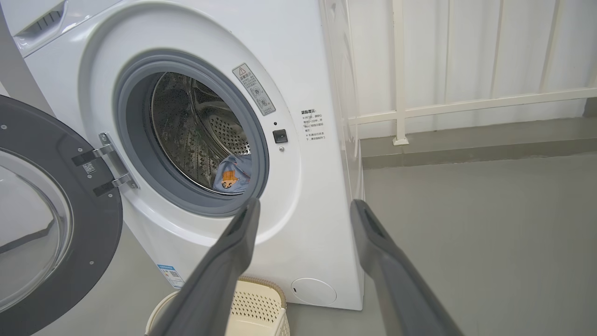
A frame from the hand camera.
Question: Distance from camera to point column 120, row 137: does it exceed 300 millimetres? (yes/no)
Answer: yes

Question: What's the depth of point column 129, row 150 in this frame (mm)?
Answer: Roughly 459 millimetres.

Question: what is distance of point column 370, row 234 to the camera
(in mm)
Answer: Close to 78 millimetres.

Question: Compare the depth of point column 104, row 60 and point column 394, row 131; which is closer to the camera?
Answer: It looks like point column 104, row 60 is nearer.

